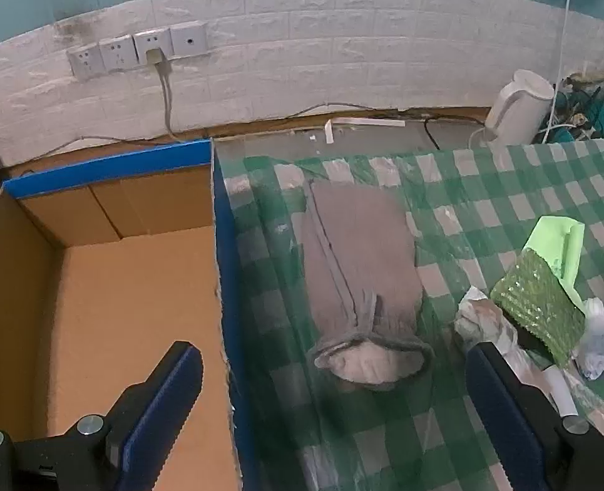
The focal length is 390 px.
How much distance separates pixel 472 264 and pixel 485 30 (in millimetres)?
764

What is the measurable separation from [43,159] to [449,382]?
1.129 m

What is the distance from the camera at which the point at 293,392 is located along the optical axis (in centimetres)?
28.9

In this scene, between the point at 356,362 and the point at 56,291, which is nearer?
the point at 356,362

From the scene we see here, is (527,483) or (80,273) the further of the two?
(80,273)

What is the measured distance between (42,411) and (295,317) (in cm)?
26.1

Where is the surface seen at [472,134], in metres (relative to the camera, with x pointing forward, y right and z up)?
(1.007, 0.494, 0.323)

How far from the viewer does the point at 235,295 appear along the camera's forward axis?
308 millimetres

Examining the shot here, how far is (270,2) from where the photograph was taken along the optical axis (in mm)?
697

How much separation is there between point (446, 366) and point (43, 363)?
0.383 m

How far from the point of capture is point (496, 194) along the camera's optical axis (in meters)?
0.423

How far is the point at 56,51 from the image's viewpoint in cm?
66.7

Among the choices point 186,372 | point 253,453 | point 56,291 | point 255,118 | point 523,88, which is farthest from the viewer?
point 255,118

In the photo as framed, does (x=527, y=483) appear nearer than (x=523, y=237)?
Yes

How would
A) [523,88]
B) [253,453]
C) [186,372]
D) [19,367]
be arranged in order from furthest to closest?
[523,88], [19,367], [253,453], [186,372]

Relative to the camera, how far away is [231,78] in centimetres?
84.8

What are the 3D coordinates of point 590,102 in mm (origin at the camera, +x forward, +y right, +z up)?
(949, 953, 481)

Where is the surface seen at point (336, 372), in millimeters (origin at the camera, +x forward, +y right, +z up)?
(293, 26, -101)

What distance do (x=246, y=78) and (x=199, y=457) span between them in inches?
32.30

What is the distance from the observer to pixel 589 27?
2.472 feet

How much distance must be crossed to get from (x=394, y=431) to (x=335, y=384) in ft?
0.203

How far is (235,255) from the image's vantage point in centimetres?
35.4

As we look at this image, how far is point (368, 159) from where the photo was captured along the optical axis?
418mm
